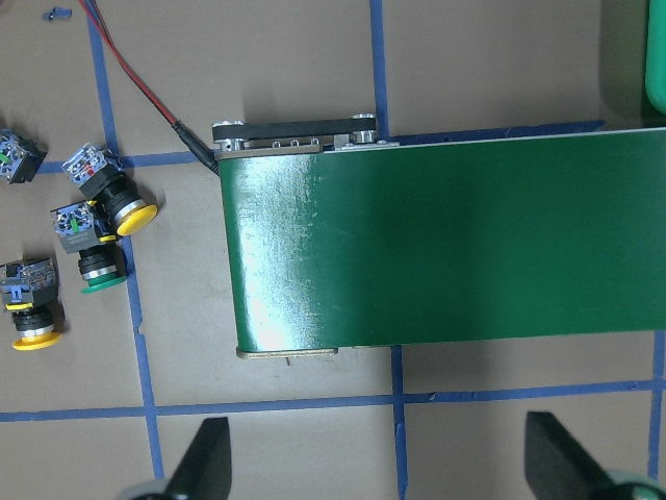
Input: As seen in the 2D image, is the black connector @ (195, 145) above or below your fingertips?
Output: Above.
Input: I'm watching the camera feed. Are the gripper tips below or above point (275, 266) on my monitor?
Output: Below.
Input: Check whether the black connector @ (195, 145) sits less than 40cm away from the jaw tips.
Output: Yes.
